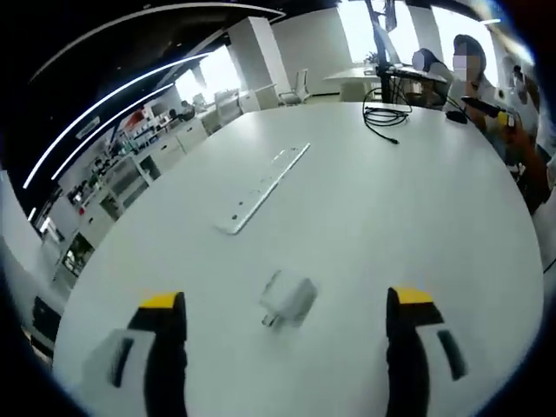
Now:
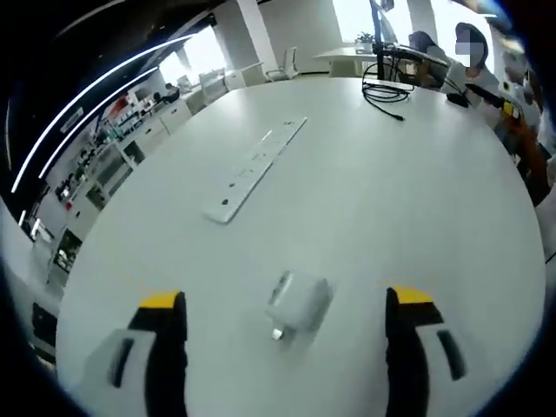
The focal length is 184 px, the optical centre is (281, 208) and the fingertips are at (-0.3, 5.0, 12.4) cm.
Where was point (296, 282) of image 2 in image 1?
[284, 279]
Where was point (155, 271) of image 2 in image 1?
[165, 275]
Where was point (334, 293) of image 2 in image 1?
[318, 290]
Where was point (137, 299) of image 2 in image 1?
[139, 300]
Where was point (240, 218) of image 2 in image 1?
[246, 230]
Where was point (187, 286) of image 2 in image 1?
[190, 289]
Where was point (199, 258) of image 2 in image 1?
[208, 263]
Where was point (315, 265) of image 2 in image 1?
[312, 269]
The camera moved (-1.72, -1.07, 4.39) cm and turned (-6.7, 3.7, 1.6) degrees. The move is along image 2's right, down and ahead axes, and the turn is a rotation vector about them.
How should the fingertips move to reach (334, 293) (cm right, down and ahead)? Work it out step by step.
In image 1: (318, 290)
Lens distortion: large, but it has little effect on this depth
With the camera's turn undone = (318, 290) rotated by (6.7, -3.7, -1.6) degrees = (306, 264)
Disparity in y = 264 - 293 = -29 px
Pixels from centre = 264 - 208 = 56 px
Depth = (focal length · move down - pixels from centre · move ahead) / disparity = (184 · (-1.07) - 56 · 4.39) / (-29) = (-196.88 - 245.84) / (-29) = -442.72 / (-29) = 15.3 cm
Right of the camera ≈ 4.9 cm
Down from the camera ≈ 7.9 cm
From the fingertips = (right, down, depth) - fingertips = (4.9, 7.9, 15.3) - (-0.3, 5.0, 12.4) = (5.2, 2.9, 2.9) cm
Would closing now pinch that exact spot? no
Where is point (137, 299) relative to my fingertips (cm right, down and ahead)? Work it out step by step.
In image 1: (139, 300)
Lens distortion: too large to triangulate
Depth ≈ 18.7 cm
Right of the camera ≈ -21.9 cm
Down from the camera ≈ 13.8 cm
From the fingertips = (right, down, depth) - fingertips = (-21.9, 13.8, 18.7) - (-0.3, 5.0, 12.4) = (-21.6, 8.8, 6.3) cm
Would closing now pinch that exact spot? no
